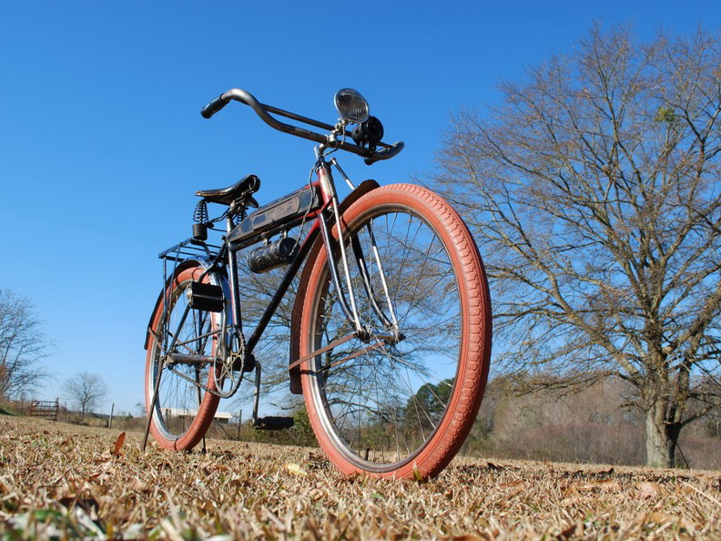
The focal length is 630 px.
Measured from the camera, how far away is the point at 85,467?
6.52 ft

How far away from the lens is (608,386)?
1482 cm

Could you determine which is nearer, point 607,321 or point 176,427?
point 176,427

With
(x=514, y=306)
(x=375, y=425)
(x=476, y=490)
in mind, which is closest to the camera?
(x=476, y=490)

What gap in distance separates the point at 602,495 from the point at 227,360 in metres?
1.96

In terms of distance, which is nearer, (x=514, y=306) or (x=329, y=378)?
(x=329, y=378)

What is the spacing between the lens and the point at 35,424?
7.90 meters

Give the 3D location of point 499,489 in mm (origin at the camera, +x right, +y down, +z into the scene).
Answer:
(462, 729, 2090)

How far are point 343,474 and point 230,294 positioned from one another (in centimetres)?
149

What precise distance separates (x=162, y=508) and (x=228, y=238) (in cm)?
263

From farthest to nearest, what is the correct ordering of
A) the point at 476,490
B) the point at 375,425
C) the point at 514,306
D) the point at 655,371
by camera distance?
the point at 514,306
the point at 655,371
the point at 375,425
the point at 476,490

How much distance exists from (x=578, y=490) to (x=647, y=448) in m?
14.0

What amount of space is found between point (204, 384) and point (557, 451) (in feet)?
62.6

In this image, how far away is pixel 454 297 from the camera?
8.07ft

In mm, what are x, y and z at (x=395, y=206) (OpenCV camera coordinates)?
(140, -255, 2501)

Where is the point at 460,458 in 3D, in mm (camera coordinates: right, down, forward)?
(951, 1794, 5993)

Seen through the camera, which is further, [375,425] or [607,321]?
[607,321]

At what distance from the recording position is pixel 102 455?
8.43ft

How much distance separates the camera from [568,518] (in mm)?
1386

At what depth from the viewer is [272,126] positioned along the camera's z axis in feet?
9.56

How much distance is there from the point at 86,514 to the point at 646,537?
0.96 metres

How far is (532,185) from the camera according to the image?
558 inches

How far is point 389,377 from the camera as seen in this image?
9.01 ft
